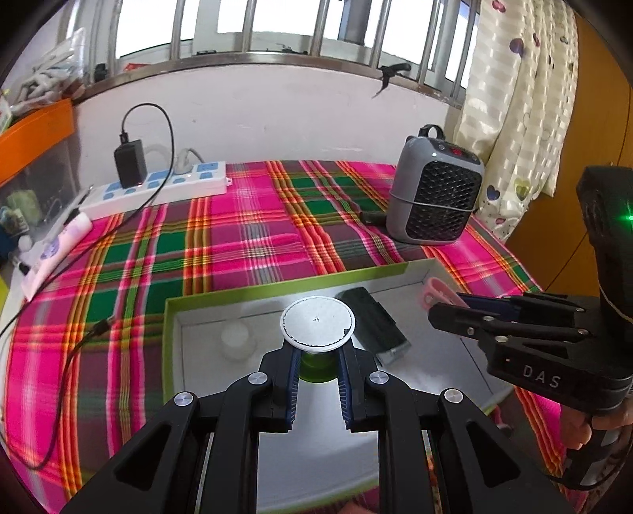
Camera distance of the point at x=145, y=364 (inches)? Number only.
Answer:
5.6
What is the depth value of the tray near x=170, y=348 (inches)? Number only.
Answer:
5.3
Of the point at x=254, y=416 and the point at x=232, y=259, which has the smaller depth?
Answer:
point at x=254, y=416
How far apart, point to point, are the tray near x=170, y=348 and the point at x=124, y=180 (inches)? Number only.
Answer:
11.3
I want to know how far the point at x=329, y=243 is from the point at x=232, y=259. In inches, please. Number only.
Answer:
4.2
